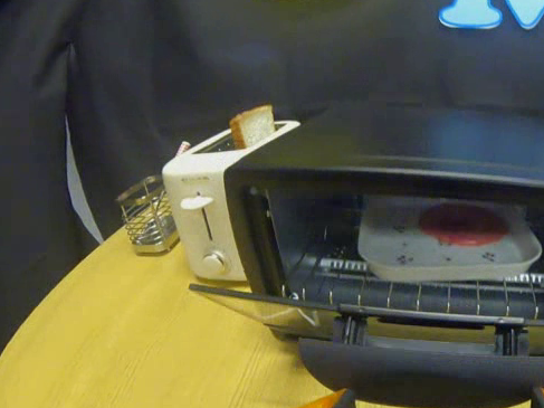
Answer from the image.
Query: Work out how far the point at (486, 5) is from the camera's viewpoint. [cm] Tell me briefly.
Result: Estimated at 49.6 cm.
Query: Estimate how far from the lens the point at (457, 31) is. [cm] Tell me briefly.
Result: About 53.7 cm.
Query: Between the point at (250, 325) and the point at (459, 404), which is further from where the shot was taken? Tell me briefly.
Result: That's the point at (250, 325).
